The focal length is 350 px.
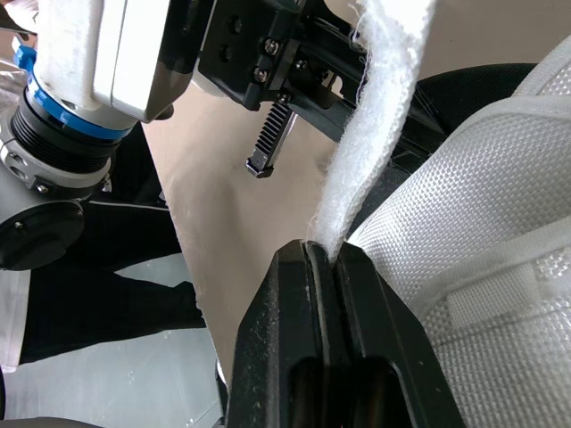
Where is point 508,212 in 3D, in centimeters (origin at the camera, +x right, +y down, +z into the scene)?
(5.6, -0.1, 8.7)

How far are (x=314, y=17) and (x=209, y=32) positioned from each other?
0.039 metres

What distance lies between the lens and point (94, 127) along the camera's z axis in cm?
18.7

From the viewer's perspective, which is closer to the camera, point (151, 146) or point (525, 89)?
point (525, 89)

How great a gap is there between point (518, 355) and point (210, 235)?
0.217m

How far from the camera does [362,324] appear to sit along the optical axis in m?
0.060

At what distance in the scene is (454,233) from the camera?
93 mm

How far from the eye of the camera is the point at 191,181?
11.59 inches

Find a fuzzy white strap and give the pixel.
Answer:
(375, 116)

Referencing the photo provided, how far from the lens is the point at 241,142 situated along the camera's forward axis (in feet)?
0.827

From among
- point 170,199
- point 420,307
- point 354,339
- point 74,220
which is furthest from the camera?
point 170,199

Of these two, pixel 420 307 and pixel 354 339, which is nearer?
pixel 354 339

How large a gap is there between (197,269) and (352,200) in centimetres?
20.7

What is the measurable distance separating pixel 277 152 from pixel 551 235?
12.8 centimetres

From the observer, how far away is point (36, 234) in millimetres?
213

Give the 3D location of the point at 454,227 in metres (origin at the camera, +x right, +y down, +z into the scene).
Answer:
(0.046, 0.003, 0.093)

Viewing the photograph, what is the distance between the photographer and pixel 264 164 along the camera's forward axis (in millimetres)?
178

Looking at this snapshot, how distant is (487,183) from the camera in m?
0.091
